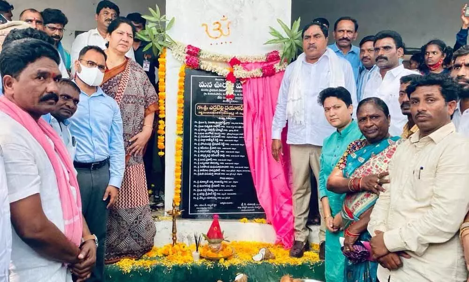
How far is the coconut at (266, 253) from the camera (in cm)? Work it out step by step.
Endpoints: (259, 250), (274, 258)
Physical span: about 17.8 cm
Span in the image = sqrt((274 - 259)^2 + (258 - 250)^2) = 17 px
Focal length: about 400 px
Depth = focal length * physical span / span in the image = 400 * 17.8 / 17 = 418.8 cm
